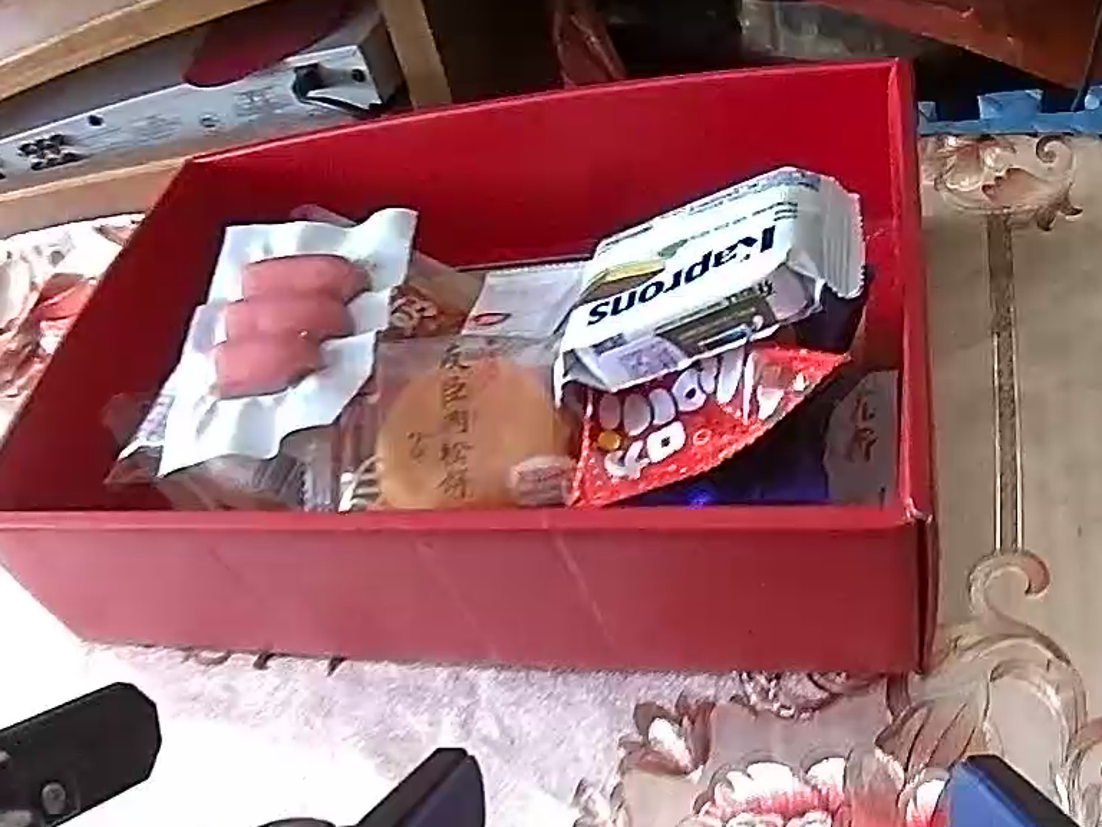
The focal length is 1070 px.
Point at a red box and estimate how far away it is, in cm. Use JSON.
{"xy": [524, 178], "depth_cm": 36.7}
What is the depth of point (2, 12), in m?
0.433
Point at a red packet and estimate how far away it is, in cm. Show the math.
Position in the image: (667, 431)
Edge pixels: (580, 456), (830, 375)
Size in pixels = sqrt((830 - 580)**2 + (456 - 375)**2) = 263 px
Actual size ~ 6.6 cm
Distance = focal length * actual size / size in pixels = 1070 * 6.6 / 263 = 26.9 cm
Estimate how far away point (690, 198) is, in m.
0.367
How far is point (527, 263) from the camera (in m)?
0.390
